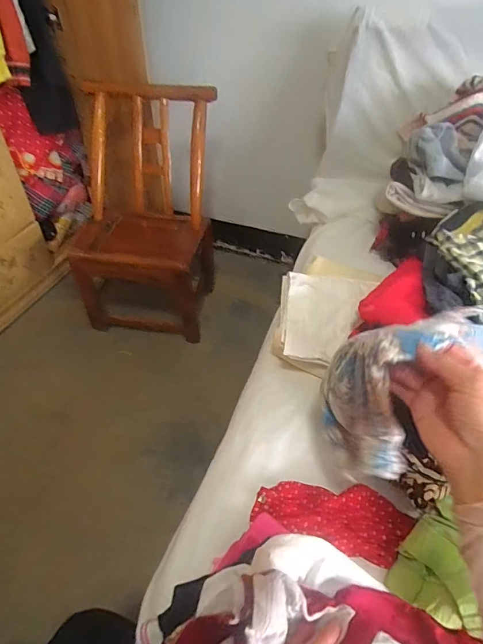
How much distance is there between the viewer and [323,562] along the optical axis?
0.428 m

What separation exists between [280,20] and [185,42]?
1.167ft

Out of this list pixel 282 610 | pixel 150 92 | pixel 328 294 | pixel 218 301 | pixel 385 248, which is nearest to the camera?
pixel 282 610

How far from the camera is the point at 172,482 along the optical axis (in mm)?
1394

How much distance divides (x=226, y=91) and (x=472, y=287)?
1.252 metres

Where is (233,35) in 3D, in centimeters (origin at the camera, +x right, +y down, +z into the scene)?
(-2.7, -100.6, 142.4)

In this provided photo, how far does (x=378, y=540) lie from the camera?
1.748 feet

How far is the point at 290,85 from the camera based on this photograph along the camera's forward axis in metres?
1.550

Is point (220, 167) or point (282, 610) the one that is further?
point (220, 167)

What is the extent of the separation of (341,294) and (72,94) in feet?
4.661

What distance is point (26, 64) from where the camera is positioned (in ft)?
4.493

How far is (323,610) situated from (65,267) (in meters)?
1.651

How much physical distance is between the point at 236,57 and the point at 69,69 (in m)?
0.624

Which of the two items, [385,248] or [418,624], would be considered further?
[385,248]

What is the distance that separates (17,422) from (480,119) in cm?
148.3

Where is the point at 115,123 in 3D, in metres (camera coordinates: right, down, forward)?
(-0.490, -0.773, 1.579)

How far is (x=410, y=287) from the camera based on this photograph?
704 mm

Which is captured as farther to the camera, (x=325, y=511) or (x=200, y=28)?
(x=200, y=28)

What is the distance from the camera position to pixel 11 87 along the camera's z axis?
135.9 cm

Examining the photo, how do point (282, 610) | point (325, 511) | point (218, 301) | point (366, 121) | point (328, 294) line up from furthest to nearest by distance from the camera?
point (218, 301), point (366, 121), point (328, 294), point (325, 511), point (282, 610)

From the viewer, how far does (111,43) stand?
1.404 m

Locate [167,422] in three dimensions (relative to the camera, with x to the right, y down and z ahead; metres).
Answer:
(-0.270, 0.366, 1.469)

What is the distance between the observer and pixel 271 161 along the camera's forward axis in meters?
1.675
